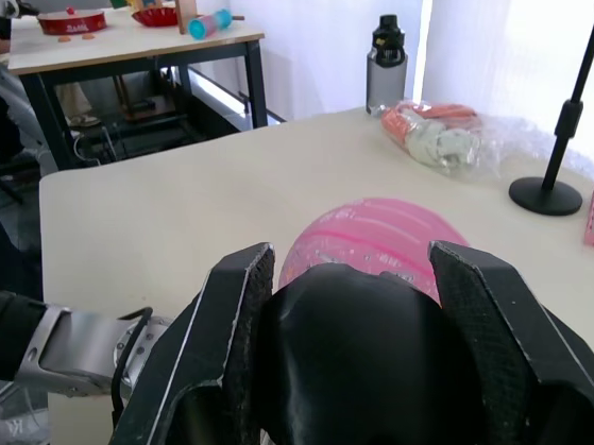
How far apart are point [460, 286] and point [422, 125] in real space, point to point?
70.7 cm.

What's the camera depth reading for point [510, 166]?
70.3 cm.

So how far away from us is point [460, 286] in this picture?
7.6 cm.

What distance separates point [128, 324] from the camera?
33.4 cm.

